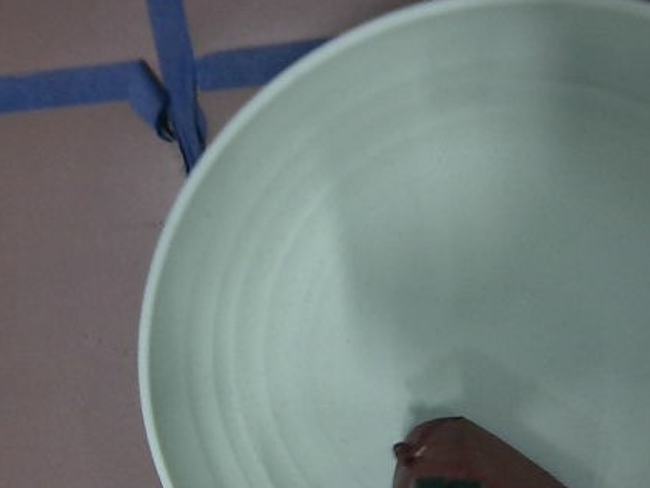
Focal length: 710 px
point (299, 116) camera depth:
17.9 cm.
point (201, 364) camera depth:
20.4 cm.
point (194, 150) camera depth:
20.6 cm.
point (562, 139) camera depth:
18.3 cm.
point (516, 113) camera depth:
18.2 cm.
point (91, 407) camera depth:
23.3 cm.
